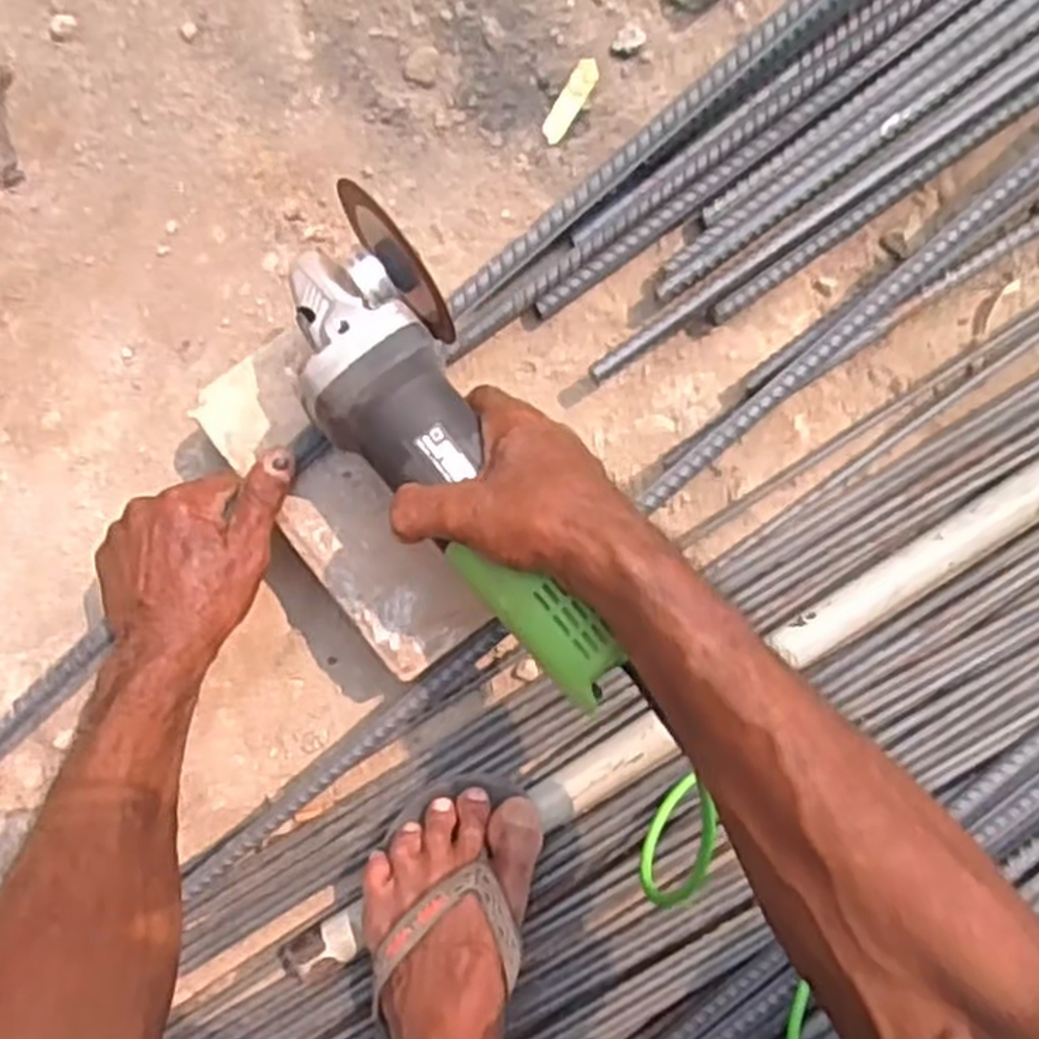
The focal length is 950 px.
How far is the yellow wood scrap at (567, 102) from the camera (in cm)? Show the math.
Opposite edges: (595, 60), (547, 145)
Physical size ≈ 6.3 cm
Size in pixels = √((595 - 547)² + (145 - 60)²) = 98 px
Depth = focal length × physical size / size in pixels = 950 × 6.3 / 98 = 61.1 cm
